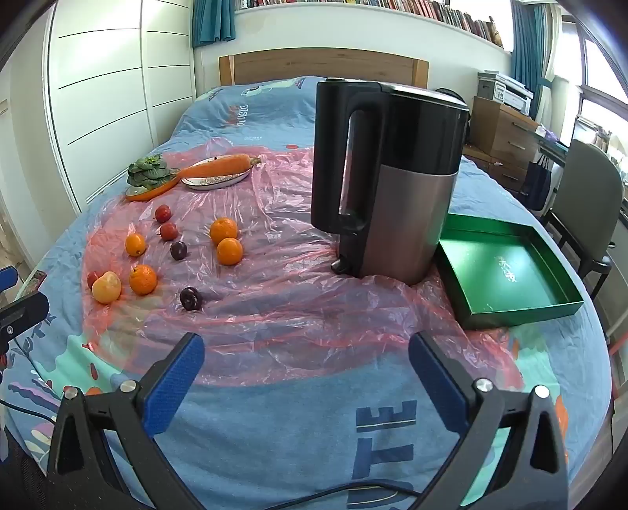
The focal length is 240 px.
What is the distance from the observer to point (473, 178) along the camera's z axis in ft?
1.983

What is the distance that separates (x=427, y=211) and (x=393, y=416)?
20.8cm

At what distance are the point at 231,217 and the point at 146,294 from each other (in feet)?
0.645

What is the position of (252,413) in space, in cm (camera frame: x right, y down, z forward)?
(-4.8, 13.6, 18.5)

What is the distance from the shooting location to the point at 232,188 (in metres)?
0.487

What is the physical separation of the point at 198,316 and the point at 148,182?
0.461 meters

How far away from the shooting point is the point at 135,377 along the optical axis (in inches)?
7.79

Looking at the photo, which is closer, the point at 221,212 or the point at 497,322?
the point at 497,322

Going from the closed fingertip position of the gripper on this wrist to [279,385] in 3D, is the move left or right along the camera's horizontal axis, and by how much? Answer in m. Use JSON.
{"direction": "left", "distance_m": 0.027}

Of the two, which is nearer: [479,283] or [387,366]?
[387,366]

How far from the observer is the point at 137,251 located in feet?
1.115

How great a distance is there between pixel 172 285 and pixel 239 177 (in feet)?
1.053

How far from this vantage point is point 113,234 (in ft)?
1.200

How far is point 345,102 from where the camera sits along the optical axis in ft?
0.499

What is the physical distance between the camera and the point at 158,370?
7.0cm

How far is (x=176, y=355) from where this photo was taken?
0.081 meters

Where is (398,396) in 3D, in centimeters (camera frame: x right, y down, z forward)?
(8.7, 12.5, 19.1)

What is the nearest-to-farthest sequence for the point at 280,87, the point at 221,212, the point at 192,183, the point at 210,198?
the point at 221,212 < the point at 210,198 < the point at 192,183 < the point at 280,87

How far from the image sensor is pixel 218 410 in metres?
0.183

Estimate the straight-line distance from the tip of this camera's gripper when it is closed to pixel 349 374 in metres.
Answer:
0.114

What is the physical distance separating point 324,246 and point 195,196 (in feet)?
1.043

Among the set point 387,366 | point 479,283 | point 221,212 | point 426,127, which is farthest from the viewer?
point 221,212

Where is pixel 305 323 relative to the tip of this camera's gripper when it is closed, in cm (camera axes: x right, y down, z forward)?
(-0.2, 2.8, 12.5)

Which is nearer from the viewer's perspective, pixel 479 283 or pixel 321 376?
pixel 321 376

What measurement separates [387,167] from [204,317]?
25.5 centimetres

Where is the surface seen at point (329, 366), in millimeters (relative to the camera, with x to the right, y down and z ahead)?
(22, 99, 218)

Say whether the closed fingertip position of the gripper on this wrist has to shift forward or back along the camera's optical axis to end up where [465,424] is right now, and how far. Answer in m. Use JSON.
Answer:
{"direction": "back", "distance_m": 0.079}
